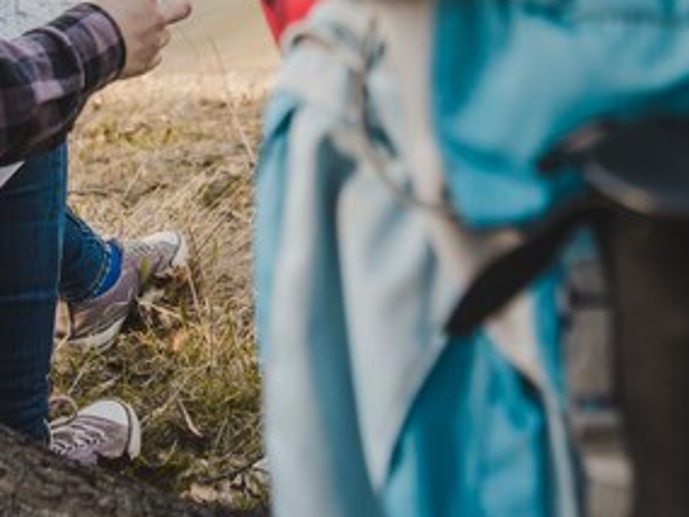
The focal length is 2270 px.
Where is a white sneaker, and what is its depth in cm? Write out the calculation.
Position in the image: (124, 291)
Edges: (68, 346), (180, 233)
Apparent size = sqrt((180 - 68)^2 + (346 - 233)^2) = 159 px
Physical size ≈ 20.1 cm
Depth = focal length * physical size / apparent size = 2270 * 20.1 / 159 = 287.0 cm
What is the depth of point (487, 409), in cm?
161.2
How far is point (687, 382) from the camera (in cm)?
147.4
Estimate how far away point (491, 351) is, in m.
1.606
